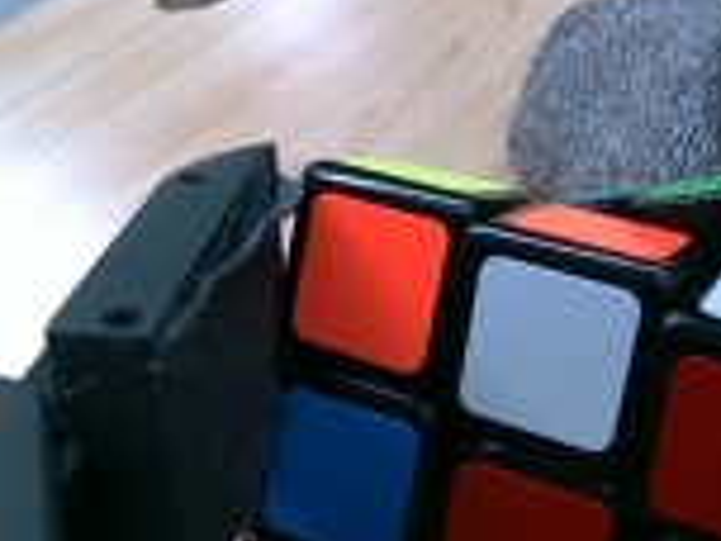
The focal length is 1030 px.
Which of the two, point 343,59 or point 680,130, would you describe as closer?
point 680,130

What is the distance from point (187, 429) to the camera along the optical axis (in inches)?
3.20

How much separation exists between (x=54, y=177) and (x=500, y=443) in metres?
0.32

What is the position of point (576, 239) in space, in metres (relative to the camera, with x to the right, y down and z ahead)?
(0.020, -0.003, 0.093)

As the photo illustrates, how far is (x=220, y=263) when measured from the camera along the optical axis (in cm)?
9.1

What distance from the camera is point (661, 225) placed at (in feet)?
0.36

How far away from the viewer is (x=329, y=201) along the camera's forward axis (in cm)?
10.3

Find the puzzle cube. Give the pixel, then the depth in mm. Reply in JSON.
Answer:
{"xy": [543, 457], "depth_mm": 93}

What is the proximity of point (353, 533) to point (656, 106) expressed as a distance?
0.530ft

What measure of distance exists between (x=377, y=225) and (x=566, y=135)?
171 millimetres

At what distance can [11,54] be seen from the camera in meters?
0.49

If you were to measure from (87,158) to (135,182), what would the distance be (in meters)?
0.03

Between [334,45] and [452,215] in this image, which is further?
[334,45]

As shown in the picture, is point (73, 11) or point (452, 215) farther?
point (73, 11)

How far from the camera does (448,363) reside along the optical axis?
0.318ft

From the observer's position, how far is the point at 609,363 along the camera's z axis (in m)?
0.09

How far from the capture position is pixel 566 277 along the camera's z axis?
0.299ft

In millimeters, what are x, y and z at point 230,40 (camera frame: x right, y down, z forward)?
(-54, -98, 439)
